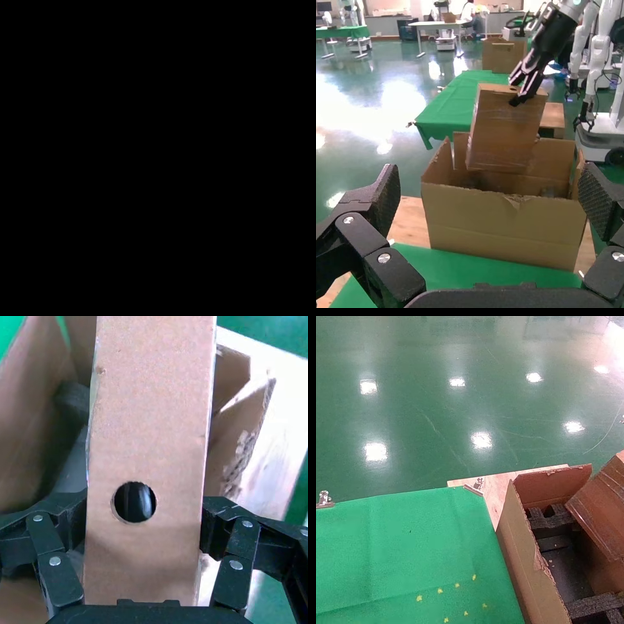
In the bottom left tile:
| measured depth of the point at (109, 570) | 12 cm |
| measured depth of the point at (155, 353) | 12 cm |
| measured depth of the point at (97, 390) | 12 cm |
| measured depth of the box at (146, 444) | 12 cm |
